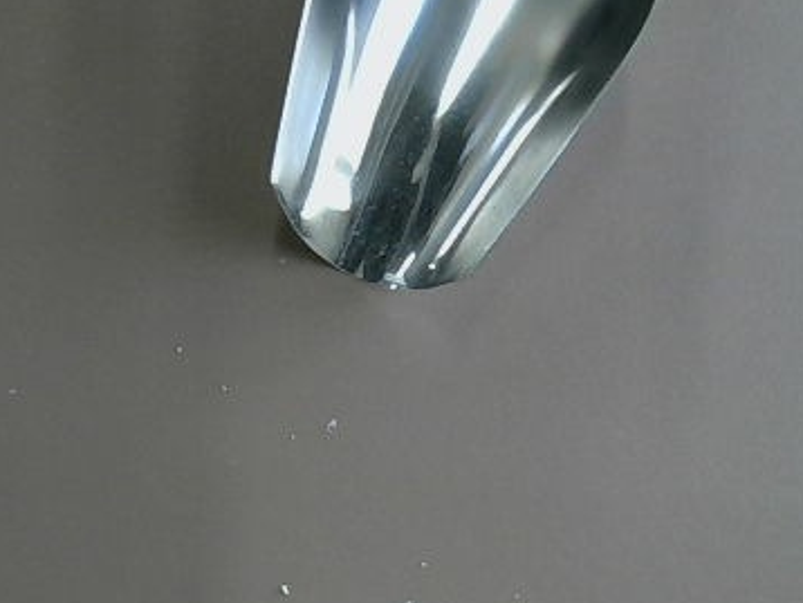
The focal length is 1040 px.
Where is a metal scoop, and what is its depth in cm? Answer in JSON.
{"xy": [456, 68], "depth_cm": 31.0}
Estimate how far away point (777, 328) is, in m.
0.33
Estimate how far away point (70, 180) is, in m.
0.33
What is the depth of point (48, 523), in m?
0.33
